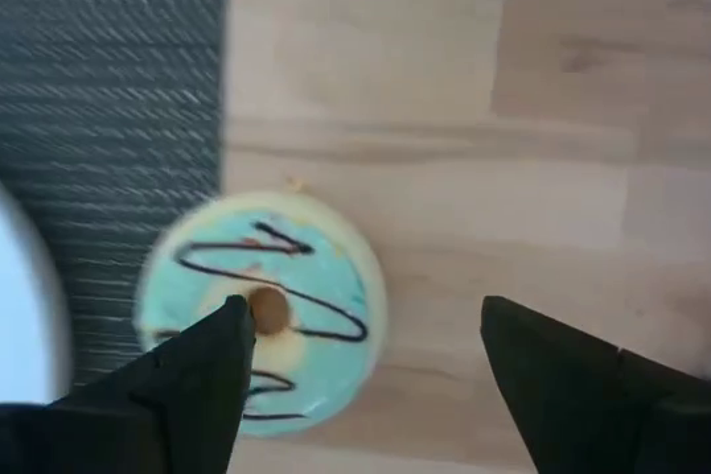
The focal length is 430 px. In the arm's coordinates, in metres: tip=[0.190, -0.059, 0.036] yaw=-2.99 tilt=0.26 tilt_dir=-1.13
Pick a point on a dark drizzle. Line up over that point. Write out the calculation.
Dark drizzle: at (294, 247)
Spot straight below the gripper: (369, 293)
Gap right in the picture ≈ -0.024 m
Gap up in the picture ≈ 0.015 m
Picture right, in the arm's axes = (cos(yaw), sin(yaw)) = (cos(-2.99), sin(-2.99)) = (-0.989, -0.151)
Picture up, in the arm's axes = (-sin(yaw), cos(yaw)) = (0.151, -0.989)
Move = gap right × picture right + gap up × picture up = -0.024 × (-0.989, -0.151) + 0.015 × (0.151, -0.989) = (0.026, -0.011) m
Target = tip + move = (0.190, -0.059) + (0.026, -0.011) = (0.216, -0.070) m
Distance to move = √(0.026² + (-0.011)²) = 0.028 m
Lined up to begin with (within 0.02 m)? 0.028 ≥ 0.02, so no
